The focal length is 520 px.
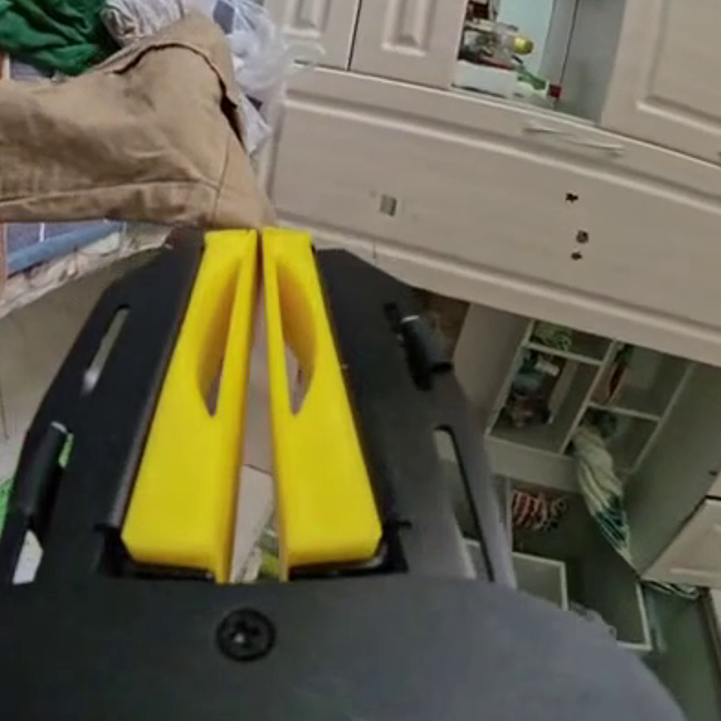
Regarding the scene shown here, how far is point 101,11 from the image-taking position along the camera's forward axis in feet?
2.42

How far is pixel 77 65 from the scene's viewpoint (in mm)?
726

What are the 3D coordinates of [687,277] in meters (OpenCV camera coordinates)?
(0.989, -0.200, 1.394)

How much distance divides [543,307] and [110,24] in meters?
1.36

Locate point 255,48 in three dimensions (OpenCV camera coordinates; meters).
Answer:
(-0.256, -0.792, 1.136)

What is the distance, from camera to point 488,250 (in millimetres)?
1434

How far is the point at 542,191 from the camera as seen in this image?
1.33 meters

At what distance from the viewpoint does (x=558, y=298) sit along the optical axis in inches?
59.05

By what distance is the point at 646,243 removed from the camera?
4.504 feet

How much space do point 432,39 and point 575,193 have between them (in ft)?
1.89

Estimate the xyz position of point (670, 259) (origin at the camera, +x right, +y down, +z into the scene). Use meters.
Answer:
(0.926, -0.253, 1.380)

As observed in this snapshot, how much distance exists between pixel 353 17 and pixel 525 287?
912 millimetres

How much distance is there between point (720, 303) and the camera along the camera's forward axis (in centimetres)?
140.4

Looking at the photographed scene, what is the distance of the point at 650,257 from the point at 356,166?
0.91 metres

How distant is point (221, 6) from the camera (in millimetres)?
1092

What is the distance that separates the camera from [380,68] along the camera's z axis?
1.23 m
